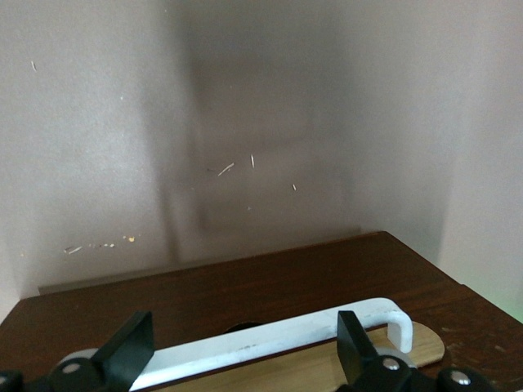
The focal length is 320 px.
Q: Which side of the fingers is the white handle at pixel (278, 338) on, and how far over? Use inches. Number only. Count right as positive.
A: 0.7
